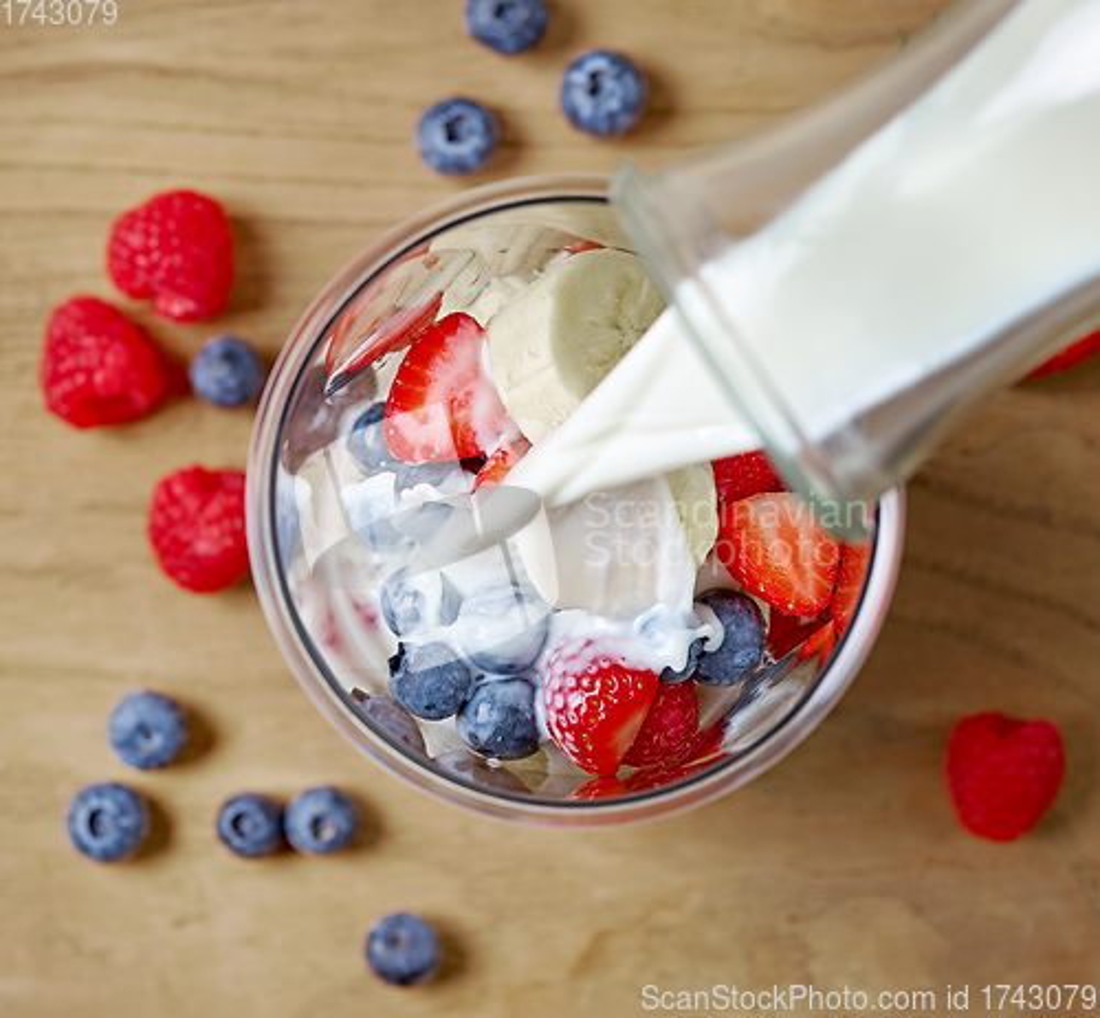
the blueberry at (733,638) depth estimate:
0.241 m.
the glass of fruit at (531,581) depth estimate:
0.235 m.
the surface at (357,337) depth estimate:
0.260 m.
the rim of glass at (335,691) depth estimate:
0.264 m.
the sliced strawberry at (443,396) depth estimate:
0.238 m.
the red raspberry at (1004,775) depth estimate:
0.287 m.
